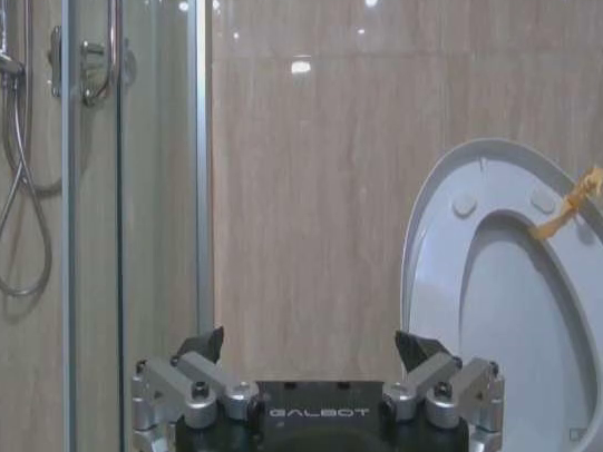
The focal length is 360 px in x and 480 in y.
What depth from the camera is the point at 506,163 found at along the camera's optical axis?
68.1 cm

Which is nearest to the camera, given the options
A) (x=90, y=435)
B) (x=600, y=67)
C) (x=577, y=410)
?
(x=90, y=435)

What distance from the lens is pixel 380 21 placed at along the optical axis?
933 millimetres

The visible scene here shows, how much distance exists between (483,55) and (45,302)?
1249mm

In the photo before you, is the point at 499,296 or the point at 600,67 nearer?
the point at 499,296

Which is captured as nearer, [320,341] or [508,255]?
[508,255]

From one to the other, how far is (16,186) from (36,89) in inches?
8.08

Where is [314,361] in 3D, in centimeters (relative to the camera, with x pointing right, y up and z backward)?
(3.2, -25.9, -92.8)

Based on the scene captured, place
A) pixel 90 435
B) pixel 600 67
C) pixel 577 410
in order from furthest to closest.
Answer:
pixel 600 67 → pixel 577 410 → pixel 90 435

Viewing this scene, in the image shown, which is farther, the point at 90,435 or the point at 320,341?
the point at 320,341

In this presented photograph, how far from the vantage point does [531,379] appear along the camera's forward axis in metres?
0.619

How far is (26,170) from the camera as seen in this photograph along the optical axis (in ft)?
3.162

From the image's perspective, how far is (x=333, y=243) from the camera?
938mm

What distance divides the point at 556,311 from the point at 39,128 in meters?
1.242

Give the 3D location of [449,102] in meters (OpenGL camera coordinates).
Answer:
(0.375, 0.234, -0.929)

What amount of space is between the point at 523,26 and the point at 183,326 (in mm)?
1009

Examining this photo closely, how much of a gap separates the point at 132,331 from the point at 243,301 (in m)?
0.363

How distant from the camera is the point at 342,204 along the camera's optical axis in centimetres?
93.9

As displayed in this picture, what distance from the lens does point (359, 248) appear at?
935 millimetres

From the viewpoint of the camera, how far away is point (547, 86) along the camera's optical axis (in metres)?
0.921

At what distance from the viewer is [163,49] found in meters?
0.768

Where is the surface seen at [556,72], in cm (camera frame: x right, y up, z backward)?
(64.1, 28.9, -91.9)

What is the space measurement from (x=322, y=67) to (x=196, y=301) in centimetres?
54.9
